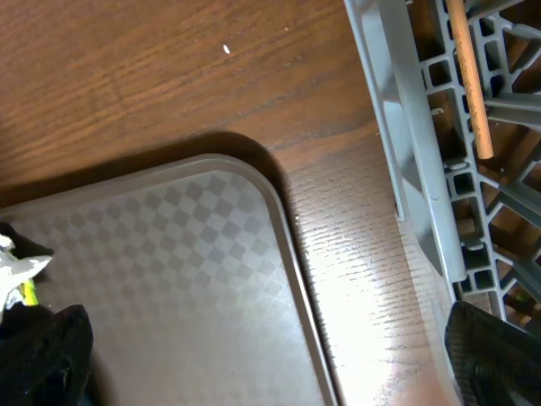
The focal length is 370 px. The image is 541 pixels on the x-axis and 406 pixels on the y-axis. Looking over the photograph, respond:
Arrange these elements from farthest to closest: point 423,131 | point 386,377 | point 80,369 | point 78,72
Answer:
1. point 386,377
2. point 78,72
3. point 423,131
4. point 80,369

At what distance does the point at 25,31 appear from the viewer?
257mm

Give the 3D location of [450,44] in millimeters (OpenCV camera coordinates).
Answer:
(98, -87, 201)

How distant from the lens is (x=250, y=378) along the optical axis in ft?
1.032

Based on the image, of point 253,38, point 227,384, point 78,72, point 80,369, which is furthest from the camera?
point 227,384

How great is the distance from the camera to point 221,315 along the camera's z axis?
30.0 centimetres

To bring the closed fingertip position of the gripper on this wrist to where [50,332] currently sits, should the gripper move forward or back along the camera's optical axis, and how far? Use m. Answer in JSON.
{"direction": "back", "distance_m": 0.018}

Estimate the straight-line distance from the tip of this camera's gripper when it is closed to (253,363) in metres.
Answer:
0.238

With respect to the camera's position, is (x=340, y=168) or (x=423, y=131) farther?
(x=340, y=168)

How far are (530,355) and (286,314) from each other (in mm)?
231

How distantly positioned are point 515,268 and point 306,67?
0.598 ft

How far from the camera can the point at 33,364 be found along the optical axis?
0.071m

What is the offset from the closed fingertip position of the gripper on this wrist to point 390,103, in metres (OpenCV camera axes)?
(0.056, -0.078, 0.067)

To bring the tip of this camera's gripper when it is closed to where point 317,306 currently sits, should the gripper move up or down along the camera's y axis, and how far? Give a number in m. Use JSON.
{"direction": "down", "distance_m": 0.046}

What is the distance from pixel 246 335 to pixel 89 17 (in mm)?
265

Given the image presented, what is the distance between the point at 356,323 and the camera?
0.932 feet

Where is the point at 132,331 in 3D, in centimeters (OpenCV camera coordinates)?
(-12.3, 11.4, 32.0)

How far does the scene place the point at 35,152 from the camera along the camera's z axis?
0.285m

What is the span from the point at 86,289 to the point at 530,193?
332 mm

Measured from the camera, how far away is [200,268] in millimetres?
290

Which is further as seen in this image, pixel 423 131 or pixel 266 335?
pixel 266 335

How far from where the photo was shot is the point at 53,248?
0.308 m

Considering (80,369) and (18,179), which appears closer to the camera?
(80,369)

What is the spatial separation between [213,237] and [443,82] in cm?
18.5

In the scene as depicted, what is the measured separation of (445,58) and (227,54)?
0.132m

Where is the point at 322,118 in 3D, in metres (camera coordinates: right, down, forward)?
(0.034, -0.055, 0.242)

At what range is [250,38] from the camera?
234 millimetres
